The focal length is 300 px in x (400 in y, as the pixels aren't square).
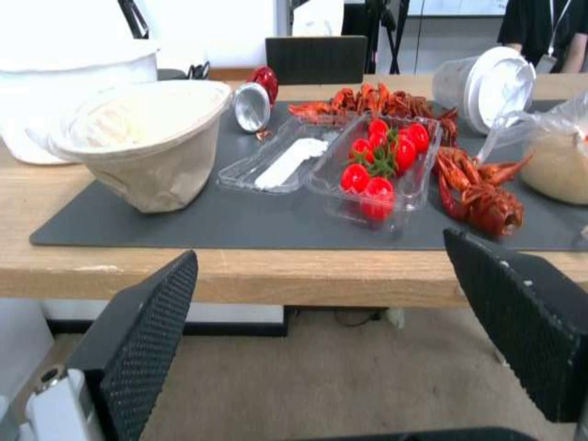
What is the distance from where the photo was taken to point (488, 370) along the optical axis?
106.5cm

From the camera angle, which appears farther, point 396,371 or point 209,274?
point 396,371

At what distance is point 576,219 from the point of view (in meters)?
0.266

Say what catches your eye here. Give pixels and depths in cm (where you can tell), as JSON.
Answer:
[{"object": "can", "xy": [254, 103], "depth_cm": 43.3}, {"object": "beige bowl", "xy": [147, 144]}, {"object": "white cup", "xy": [484, 85], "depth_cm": 38.8}, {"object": "tomato tray", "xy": [377, 163], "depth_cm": 31.5}]

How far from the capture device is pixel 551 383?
71 mm

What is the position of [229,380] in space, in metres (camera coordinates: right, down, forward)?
(-0.224, 0.424, 1.061)

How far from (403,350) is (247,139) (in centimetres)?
96.8

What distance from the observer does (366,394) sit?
3.334 feet

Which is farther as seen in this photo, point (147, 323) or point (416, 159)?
point (416, 159)

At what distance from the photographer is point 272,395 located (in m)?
1.020

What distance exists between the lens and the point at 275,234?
26.4 centimetres

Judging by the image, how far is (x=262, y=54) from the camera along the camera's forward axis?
2.508 feet

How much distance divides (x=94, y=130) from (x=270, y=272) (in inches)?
8.25

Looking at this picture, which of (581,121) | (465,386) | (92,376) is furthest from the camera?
(465,386)

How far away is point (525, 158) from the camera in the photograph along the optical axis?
273 mm

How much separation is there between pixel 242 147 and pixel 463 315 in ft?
3.944

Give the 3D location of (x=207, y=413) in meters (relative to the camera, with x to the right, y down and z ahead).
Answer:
(-0.284, 0.476, 0.984)

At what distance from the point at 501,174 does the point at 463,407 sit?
0.928 meters
